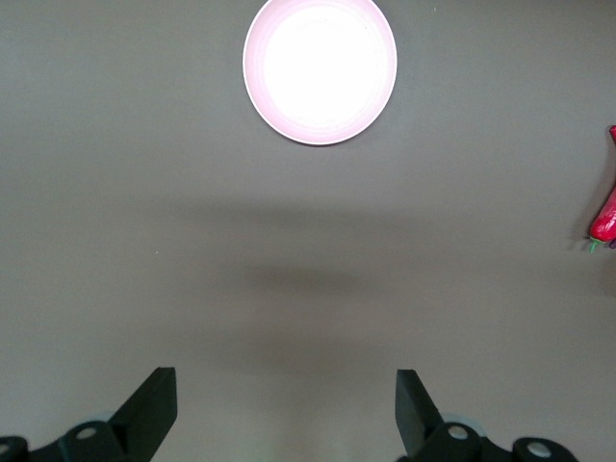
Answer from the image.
Q: If the end effector wanted to touch the pink plate at pixel (319, 68), how should it shift along each of its own axes?
A: To touch the pink plate at pixel (319, 68), the robot must shift its gripper 20 mm to the right, 253 mm up and 352 mm forward.
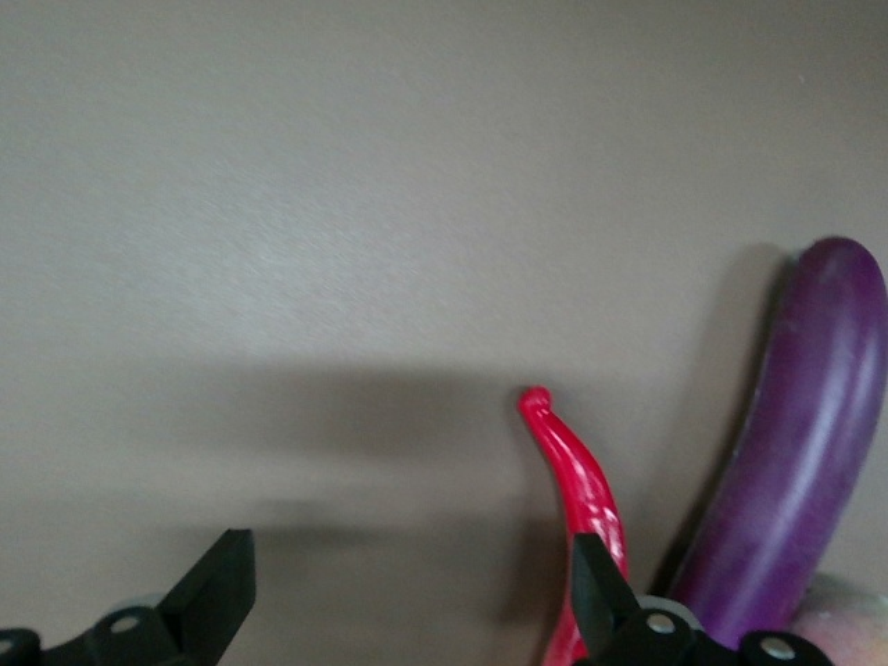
Q: If the end effector wanted to touch the eggplant at pixel (804, 465), how should it shift along each of its own axes?
A: To touch the eggplant at pixel (804, 465), the robot must shift its gripper 134 mm to the right, 16 mm up and 23 mm forward.
